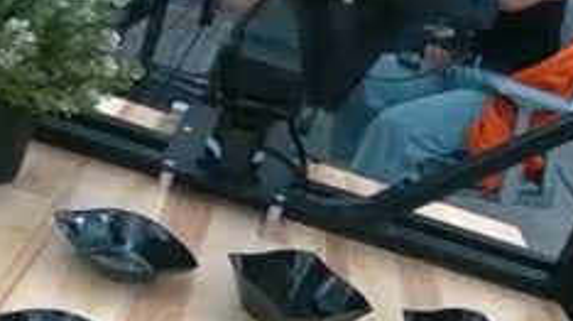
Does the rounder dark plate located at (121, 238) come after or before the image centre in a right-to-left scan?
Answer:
after
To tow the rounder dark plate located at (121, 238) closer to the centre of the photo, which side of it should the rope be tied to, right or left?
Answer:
right
